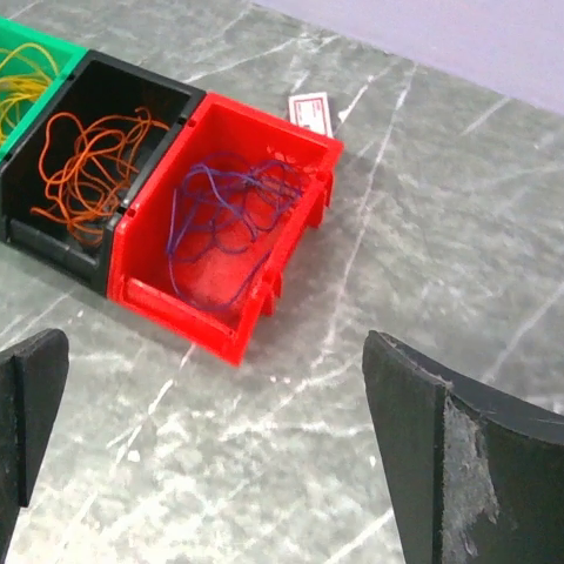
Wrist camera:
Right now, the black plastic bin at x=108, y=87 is 378mm from the gripper tips.
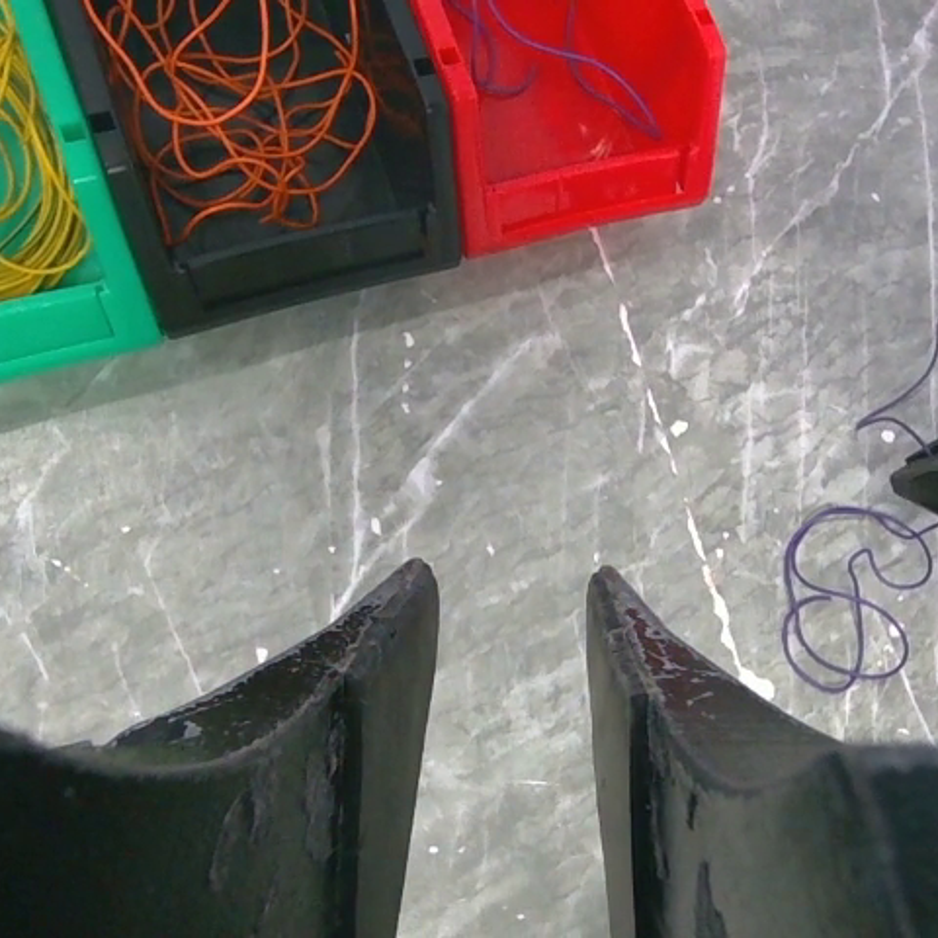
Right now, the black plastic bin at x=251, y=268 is 218mm from the gripper tips.
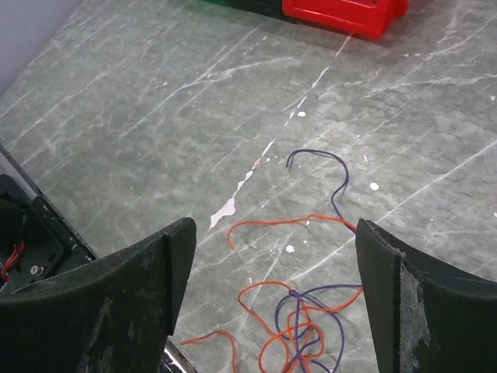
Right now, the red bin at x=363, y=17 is 268mm from the gripper tips.
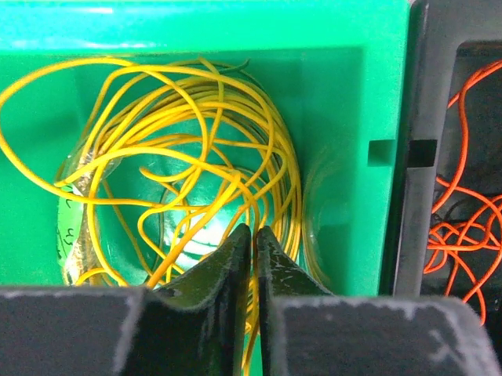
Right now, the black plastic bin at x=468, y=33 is 104mm from the gripper tips.
